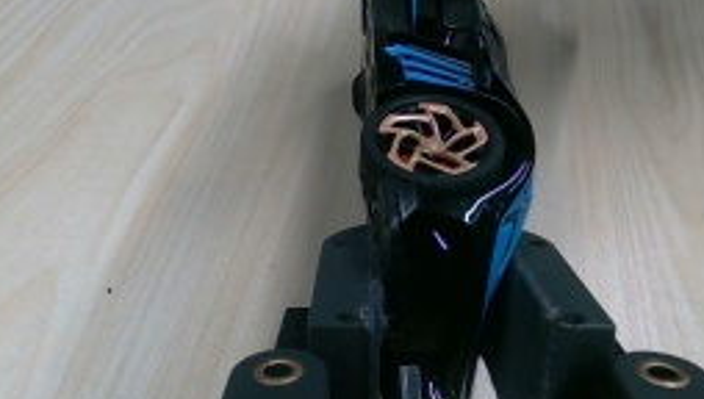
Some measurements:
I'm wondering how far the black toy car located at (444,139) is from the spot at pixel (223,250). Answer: 9.5 centimetres.
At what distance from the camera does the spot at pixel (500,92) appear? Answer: 8.3 centimetres.
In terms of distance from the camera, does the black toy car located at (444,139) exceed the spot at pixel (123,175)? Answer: Nope.
